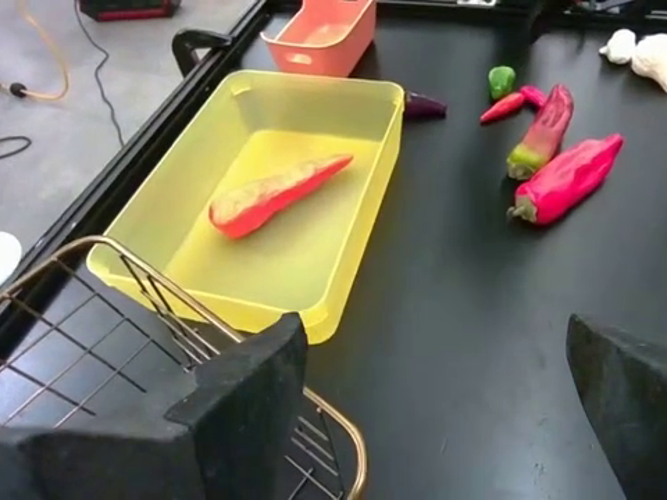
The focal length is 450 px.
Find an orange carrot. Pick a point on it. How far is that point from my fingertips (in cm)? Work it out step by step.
Where the fingertips would meet: pixel (440, 332), depth ≈ 11.0 cm
Orange carrot: pixel (277, 195), depth ≈ 40.4 cm
Forward = object depth - fingertip depth = 40.4 - 11.0 = 29.4 cm
Right of the fingertips ≈ -11.9 cm
Down from the fingertips ≈ -7.2 cm
Total distance = √(forward² + right² + down²) = √(29.4² + (-11.9)² + (-7.2)²) = 32.5 cm
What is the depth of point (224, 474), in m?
0.067
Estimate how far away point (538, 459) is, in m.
0.290
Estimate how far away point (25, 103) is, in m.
2.139
